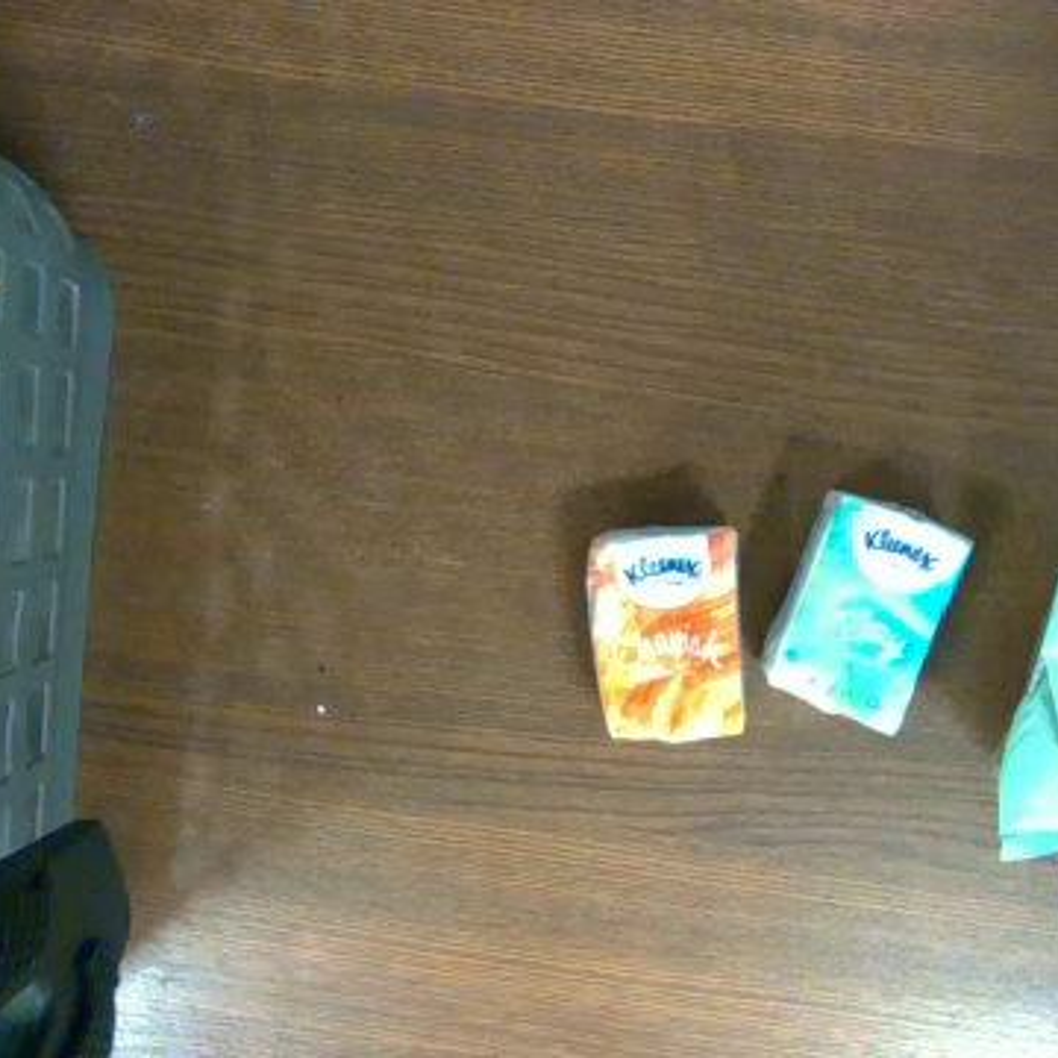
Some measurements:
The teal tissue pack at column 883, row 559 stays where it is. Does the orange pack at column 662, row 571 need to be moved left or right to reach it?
Right.
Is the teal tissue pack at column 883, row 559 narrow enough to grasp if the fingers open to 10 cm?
Yes.
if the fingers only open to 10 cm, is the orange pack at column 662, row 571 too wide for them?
No.
